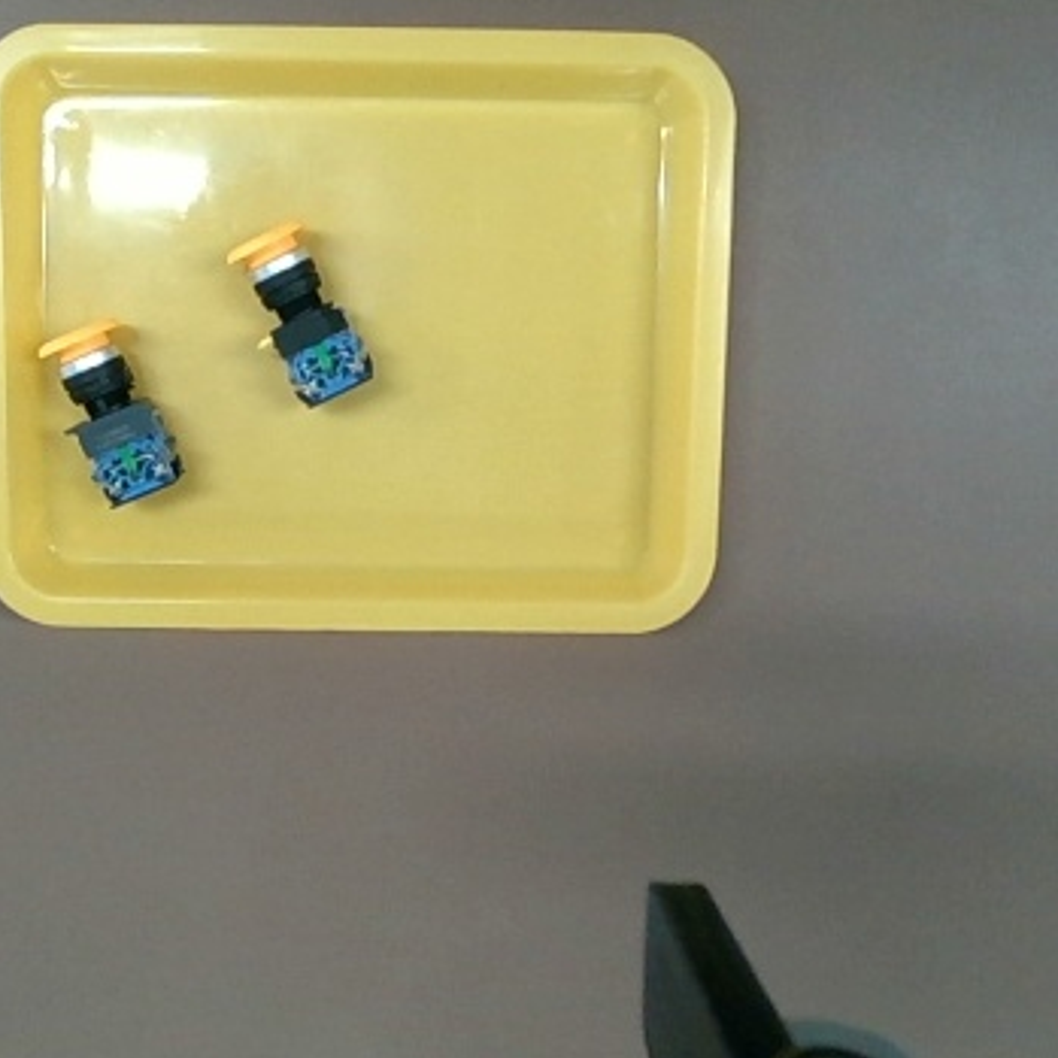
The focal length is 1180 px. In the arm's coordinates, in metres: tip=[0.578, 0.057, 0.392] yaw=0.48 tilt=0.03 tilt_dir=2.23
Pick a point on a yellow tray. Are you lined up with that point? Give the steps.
Yellow tray: at (513, 195)
Where the gripper would land: (364, 538)
Offset right in the image ≈ 0.070 m
Offset up in the image ≈ 0.159 m
Image right, in the arm's axes = (cos(yaw), sin(yaw)) = (cos(0.48), sin(0.48)) = (0.887, 0.462)
Image up, in the arm's axes = (-sin(yaw), cos(yaw)) = (-0.462, 0.887)
Move = offset right × image right + offset up × image up = 0.070 × (0.887, 0.462) + 0.159 × (-0.462, 0.887) = (-0.011, 0.173) m
Target = tip + move = (0.578, 0.057) + (-0.011, 0.173) = (0.567, 0.230) m
Length of the move = √((-0.011)² + 0.173²) = 0.173 m
Lined up (within 0.02 m)? 0.173 ≥ 0.02, so no
